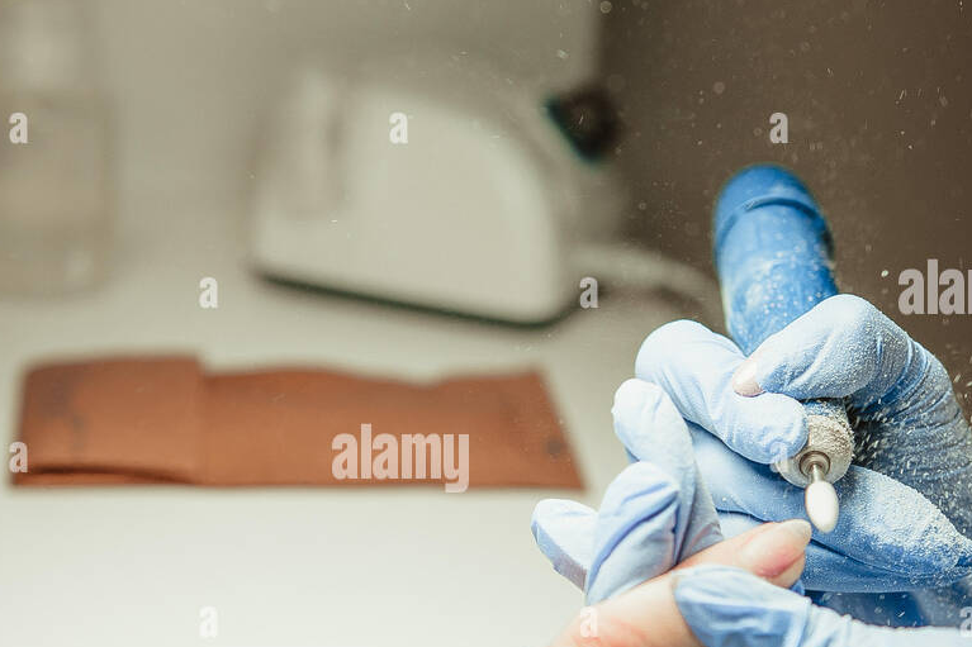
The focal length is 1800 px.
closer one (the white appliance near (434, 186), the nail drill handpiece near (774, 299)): nail drill handpiece
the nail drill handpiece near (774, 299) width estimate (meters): 0.029
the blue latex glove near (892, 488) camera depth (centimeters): 43.7
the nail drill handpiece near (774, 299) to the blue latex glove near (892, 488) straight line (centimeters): 6.1
